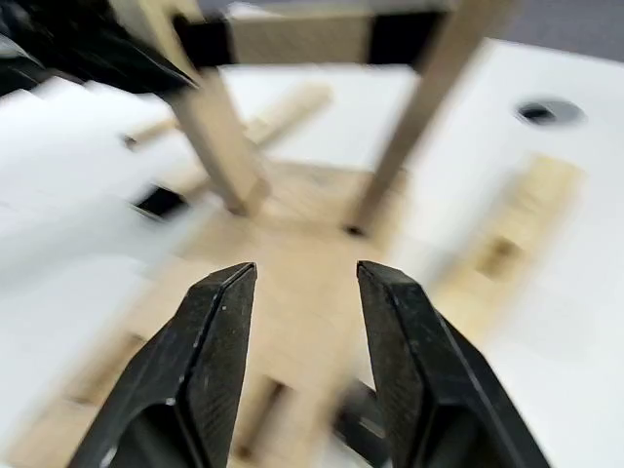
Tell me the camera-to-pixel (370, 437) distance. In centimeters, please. 14.0 cm.
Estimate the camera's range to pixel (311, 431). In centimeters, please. 14.4 cm.
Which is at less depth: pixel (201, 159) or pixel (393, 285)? Pixel (393, 285).
